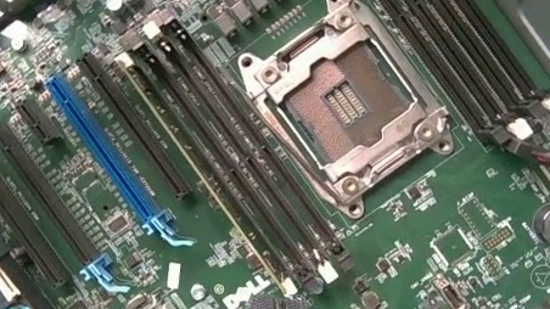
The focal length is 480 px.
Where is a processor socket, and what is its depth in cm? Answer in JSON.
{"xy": [341, 96], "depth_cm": 24.6}
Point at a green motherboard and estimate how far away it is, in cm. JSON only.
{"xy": [447, 258], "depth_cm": 24.8}
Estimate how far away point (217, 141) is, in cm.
24.8
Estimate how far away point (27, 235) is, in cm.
25.1
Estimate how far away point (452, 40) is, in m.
0.241
